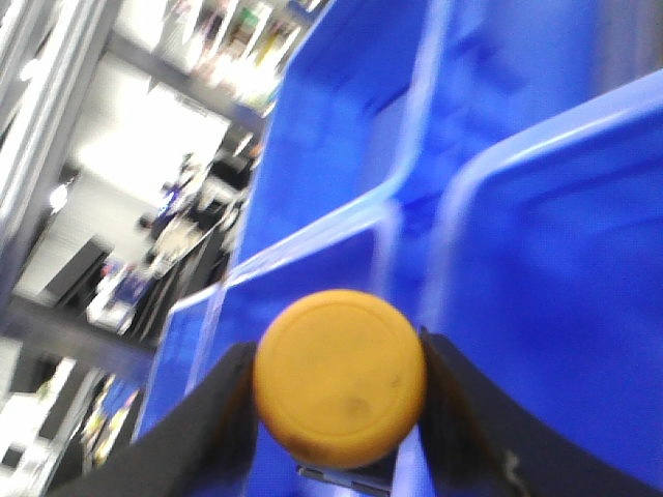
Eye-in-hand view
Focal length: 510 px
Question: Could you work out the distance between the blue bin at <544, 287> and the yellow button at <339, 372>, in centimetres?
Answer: 18.2 centimetres

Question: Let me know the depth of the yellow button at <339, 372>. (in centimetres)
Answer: 9.6 centimetres

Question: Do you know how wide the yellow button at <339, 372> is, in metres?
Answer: 0.032 metres

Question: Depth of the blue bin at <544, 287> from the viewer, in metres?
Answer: 0.248 metres

